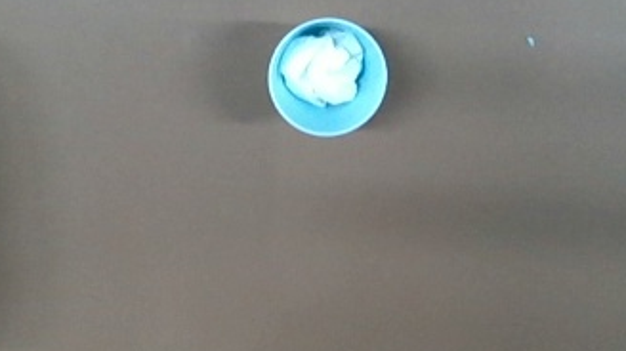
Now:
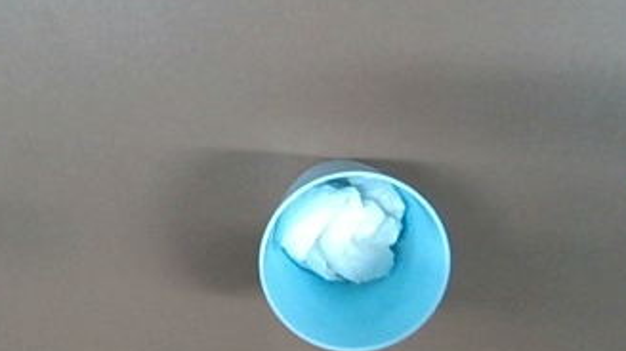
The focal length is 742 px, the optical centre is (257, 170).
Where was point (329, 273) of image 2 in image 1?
[314, 96]
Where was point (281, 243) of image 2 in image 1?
[281, 71]
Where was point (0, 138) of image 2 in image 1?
[93, 15]
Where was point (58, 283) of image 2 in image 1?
[131, 117]
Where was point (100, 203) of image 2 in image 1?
[160, 60]
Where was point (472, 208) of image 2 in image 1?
[412, 61]
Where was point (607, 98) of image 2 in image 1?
out of view
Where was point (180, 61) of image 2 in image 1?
out of view
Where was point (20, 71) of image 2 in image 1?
out of view
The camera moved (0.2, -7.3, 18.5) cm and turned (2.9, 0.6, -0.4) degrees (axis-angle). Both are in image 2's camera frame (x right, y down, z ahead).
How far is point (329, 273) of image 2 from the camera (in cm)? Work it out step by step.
Same point in image 1: (314, 96)
Lens distortion: small
Corrected for the turn = (314, 96) rotated by (-2.9, -0.6, 0.4) degrees = (306, 134)
Disparity in y = 134 - 273 = -139 px
Pixels from centre = 134 - 170 = -36 px
Depth = (focal length × move down - pixels from centre × move ahead) / disparity = (742 × (-7.3) - (-36) × 18.5) / (-139) = (-5416.6 - (-666)) / (-139) = -4750.6 / (-139) = 34.2 cm
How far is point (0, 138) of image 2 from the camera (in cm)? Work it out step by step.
Same point in image 1: (93, 15)
Lens distortion: small
Corrected for the turn = (93, 15) rotated by (-2.9, -0.6, 0.4) degrees = (87, 52)
Disparity in x = 87 - 0 = 87 px
Pixels from centre = 87 - 257 = -170 px
Depth = (focal length × move right - pixels from centre × move ahead) / disparity = (742 × 0.2 - (-170) × 18.5) / 87 = (148.4 - (-3145)) / 87 = 3293.4 / 87 = 37.9 cm
